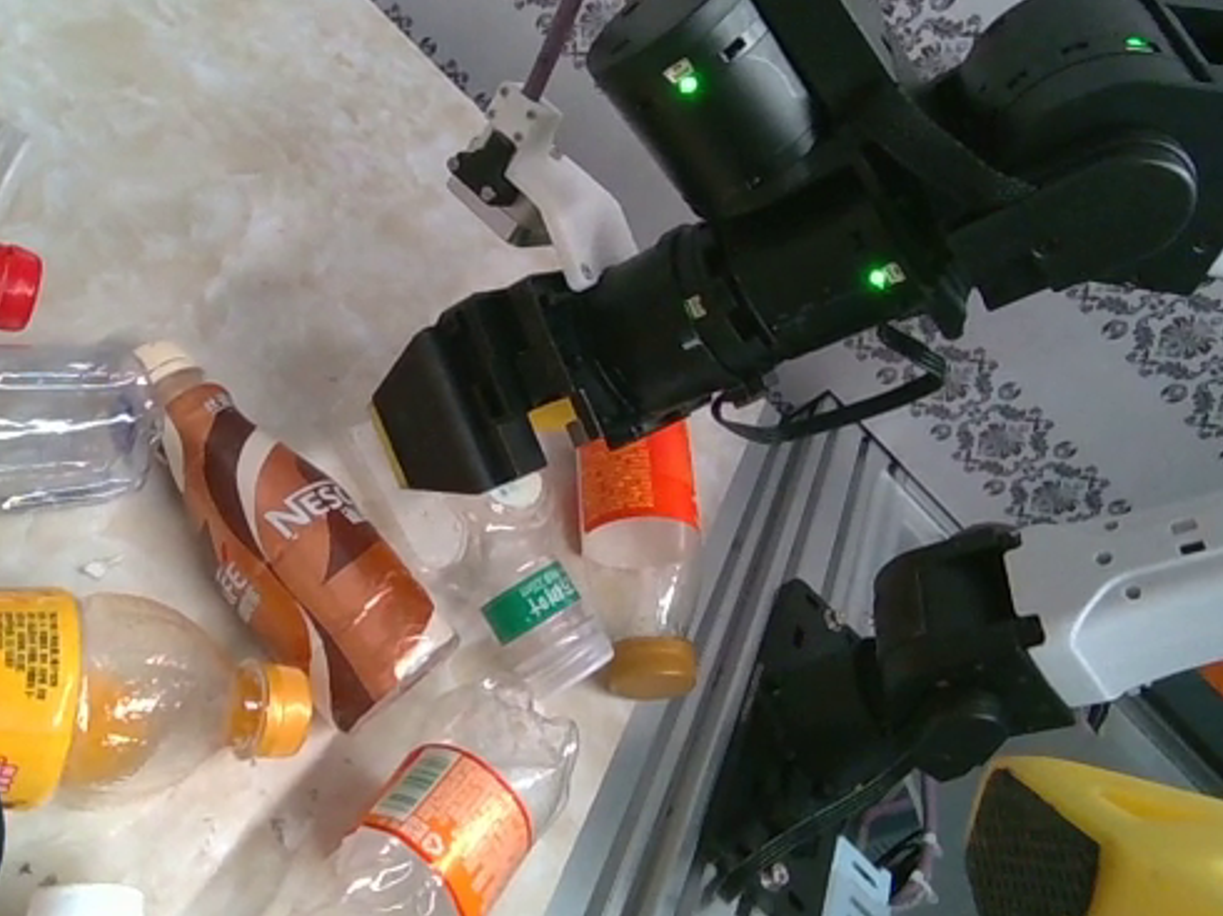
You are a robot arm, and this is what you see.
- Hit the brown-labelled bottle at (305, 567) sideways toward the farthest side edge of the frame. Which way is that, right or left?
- Right
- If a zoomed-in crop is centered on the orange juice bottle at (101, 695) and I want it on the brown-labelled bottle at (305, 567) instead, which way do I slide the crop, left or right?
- Right
